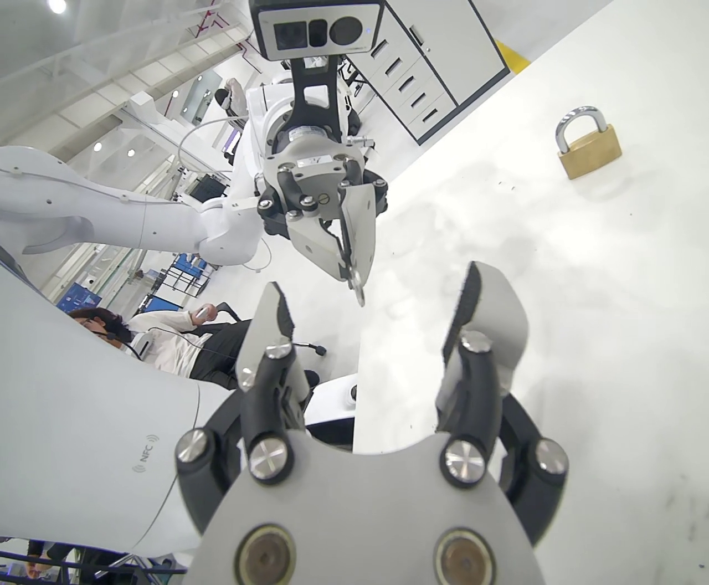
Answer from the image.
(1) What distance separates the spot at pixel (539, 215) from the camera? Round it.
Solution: 26 cm
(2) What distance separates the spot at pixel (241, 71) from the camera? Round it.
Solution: 511 cm
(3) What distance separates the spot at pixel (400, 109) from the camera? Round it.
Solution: 218 cm
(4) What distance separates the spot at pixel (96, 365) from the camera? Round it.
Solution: 28 cm
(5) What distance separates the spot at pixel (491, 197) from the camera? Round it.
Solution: 32 cm
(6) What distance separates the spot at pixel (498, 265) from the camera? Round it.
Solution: 27 cm
